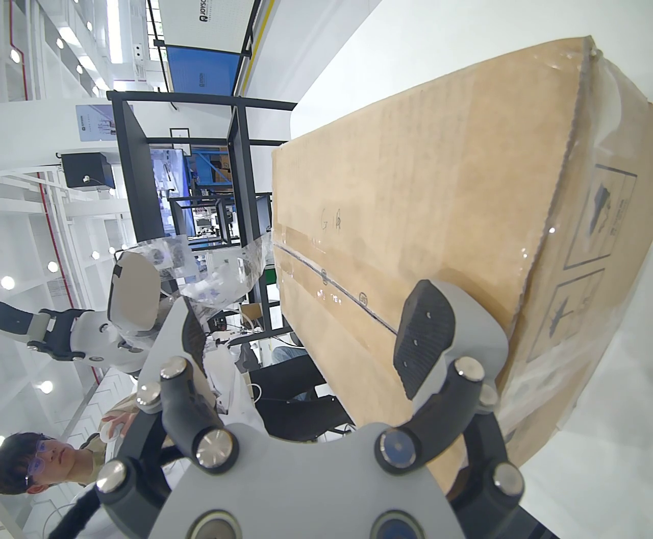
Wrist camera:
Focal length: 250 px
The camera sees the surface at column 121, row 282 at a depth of 17.0 centimeters.
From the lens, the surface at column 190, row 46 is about 218.6 centimeters away.
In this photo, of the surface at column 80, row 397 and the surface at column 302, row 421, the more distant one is the surface at column 80, row 397.
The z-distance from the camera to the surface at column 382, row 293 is 14.0 centimeters.
